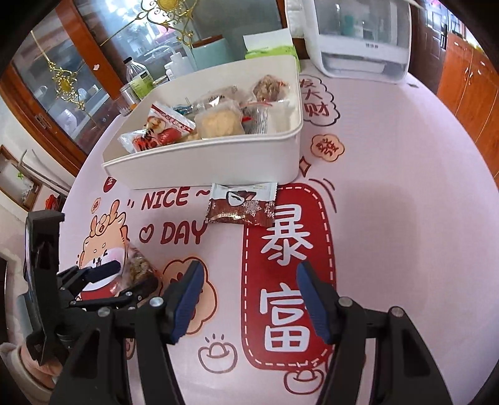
The dark red snack packet is where the bin stand bottles has to end up. Which way does it move, left or right?
right
To get the bin stand bottles to the dark red snack packet, which way does it have to go in the frame: down or up?
down
For grasp planning: is the width of the dark red snack packet less than 30 mm? (yes/no)
no
For the bin stand bottles to end up at the white bin at [218, 165], does it shift right or left?
right
For reaching the bin stand bottles, does the white bin at [218, 165] go up or down in the picture?
up
To get to the bin stand bottles, which way along the depth axis does the white bin at [218, 165] move, closer to the camera or farther from it?
farther
